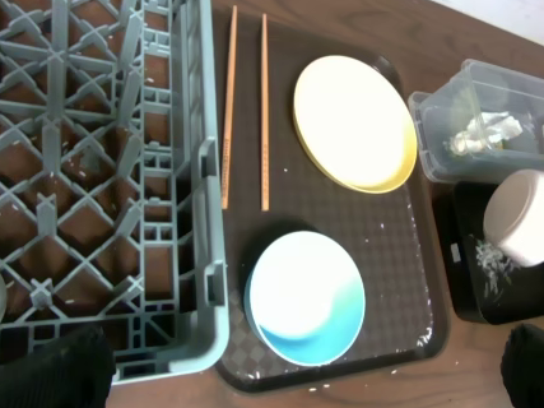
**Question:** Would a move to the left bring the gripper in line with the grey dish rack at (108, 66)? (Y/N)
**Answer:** Y

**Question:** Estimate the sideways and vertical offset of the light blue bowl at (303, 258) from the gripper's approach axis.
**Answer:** 0.1 in right, 6.4 in down

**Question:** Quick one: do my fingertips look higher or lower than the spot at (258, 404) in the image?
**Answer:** higher

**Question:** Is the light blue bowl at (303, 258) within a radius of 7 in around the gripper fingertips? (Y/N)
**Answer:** N

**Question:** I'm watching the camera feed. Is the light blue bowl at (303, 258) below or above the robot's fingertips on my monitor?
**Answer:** above

